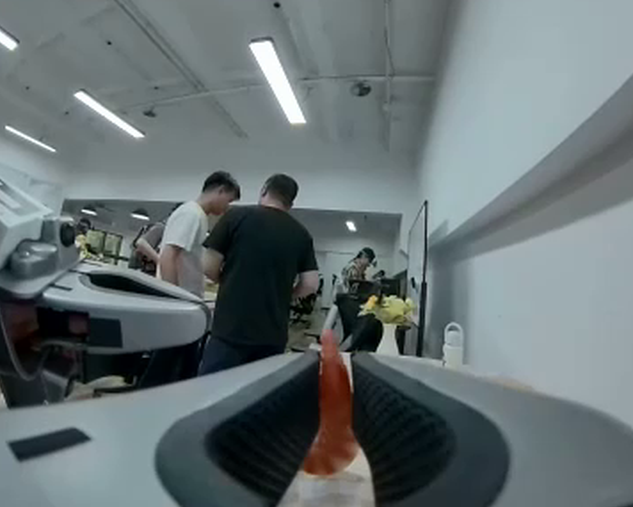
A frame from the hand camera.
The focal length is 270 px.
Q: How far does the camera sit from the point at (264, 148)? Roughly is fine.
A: 169 in.
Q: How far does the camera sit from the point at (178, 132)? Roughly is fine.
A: 183 in.
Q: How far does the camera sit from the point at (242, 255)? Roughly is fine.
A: 53 in.
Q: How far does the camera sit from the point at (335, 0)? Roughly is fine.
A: 66 in.
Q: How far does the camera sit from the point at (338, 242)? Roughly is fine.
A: 238 in.
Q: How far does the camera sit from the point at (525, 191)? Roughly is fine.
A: 32 in.
